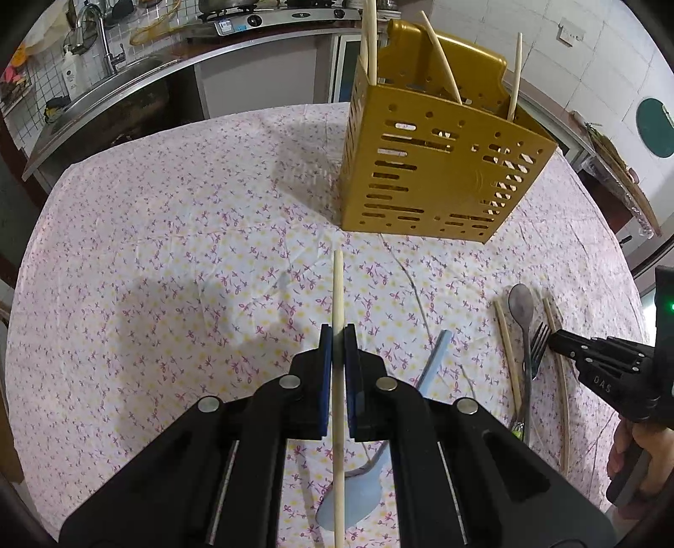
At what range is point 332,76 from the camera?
0.934 metres

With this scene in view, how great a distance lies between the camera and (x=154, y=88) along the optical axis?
1.682 ft

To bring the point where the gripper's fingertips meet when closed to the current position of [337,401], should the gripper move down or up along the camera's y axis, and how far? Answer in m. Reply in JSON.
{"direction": "down", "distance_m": 0.028}

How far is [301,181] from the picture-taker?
240mm

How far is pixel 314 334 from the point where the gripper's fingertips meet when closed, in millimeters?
49

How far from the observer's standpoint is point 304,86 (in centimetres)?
95.2

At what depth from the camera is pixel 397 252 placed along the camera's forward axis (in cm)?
21.6

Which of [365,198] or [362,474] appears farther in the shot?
[365,198]

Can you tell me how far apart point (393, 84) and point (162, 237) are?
0.777ft

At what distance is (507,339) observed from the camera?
18.4cm

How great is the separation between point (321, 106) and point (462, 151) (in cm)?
25.3

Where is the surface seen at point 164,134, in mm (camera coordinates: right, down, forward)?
(-248, -194, 277)

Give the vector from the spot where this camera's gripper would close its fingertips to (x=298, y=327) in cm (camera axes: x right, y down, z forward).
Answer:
(-2.6, 0.6, 4.6)

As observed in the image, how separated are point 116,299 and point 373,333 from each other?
21.8 cm

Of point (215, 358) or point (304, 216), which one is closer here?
point (215, 358)

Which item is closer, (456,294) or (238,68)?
(456,294)

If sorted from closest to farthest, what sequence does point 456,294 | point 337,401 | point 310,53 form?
point 337,401 < point 456,294 < point 310,53

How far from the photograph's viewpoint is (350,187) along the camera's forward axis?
0.182 m

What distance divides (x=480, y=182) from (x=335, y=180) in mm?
137

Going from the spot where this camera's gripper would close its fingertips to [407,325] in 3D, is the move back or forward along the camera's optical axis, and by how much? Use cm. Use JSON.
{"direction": "forward", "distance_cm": 5.5}

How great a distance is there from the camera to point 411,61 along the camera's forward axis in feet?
0.483

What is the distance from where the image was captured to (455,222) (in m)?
0.213

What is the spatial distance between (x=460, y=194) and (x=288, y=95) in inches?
42.08

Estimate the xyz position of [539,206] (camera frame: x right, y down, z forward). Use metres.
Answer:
(0.287, -0.089, 0.278)

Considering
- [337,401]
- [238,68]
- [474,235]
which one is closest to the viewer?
[337,401]

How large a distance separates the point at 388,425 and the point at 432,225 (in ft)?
0.605

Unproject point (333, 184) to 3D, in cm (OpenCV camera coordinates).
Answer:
(-0.3, -8.3, 24.4)
